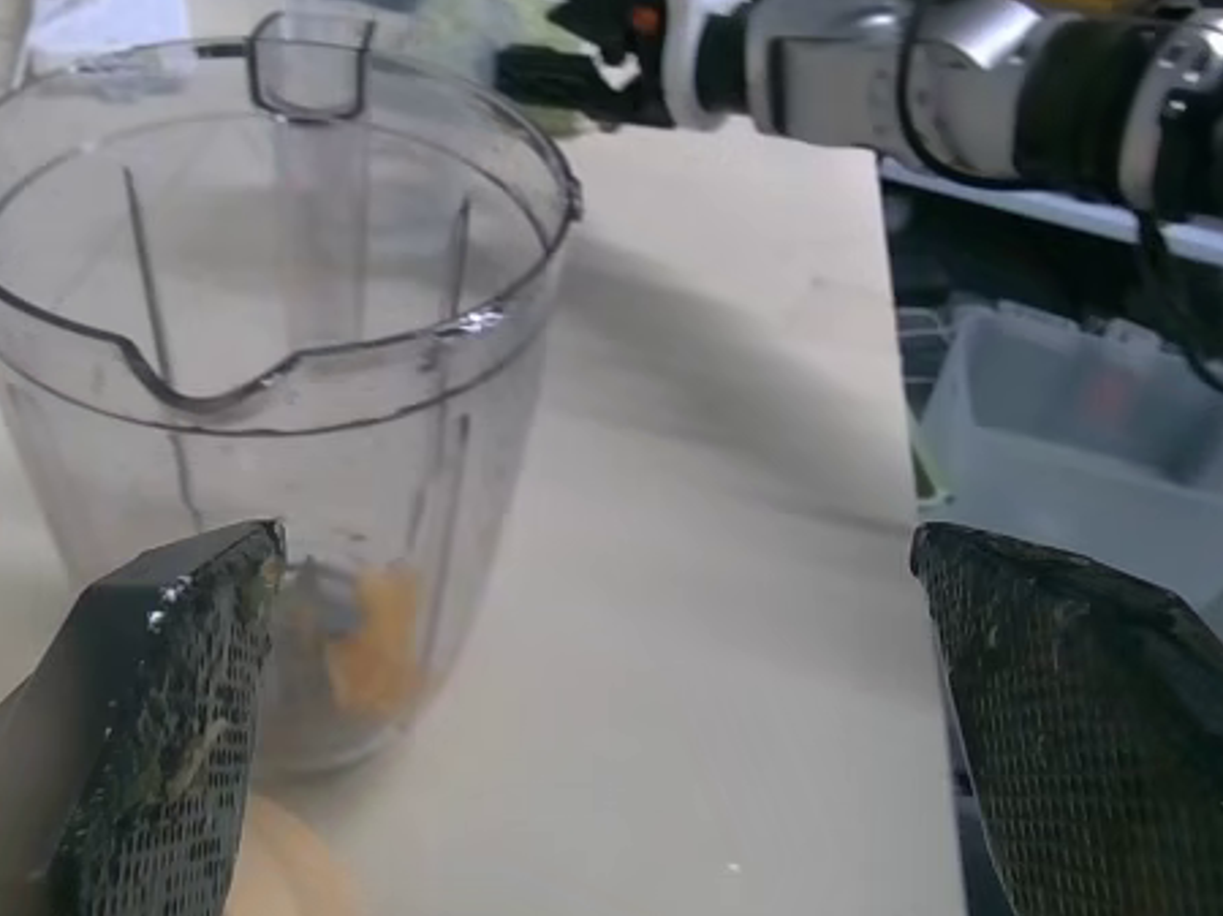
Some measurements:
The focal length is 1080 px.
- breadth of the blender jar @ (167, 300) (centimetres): 11.4
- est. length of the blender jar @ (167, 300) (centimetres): 18.0
